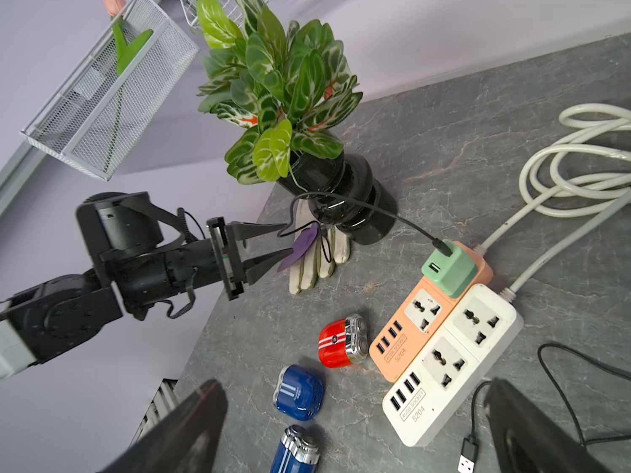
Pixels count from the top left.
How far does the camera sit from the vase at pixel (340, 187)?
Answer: approx. 36.6 cm
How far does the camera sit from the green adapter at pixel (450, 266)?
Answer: approx. 26.5 cm
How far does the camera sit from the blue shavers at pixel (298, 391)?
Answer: approx. 36.5 cm
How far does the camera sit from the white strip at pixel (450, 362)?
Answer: approx. 27.4 cm
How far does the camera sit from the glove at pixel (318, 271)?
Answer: approx. 47.2 cm
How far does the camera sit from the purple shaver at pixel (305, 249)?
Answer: approx. 51.6 cm
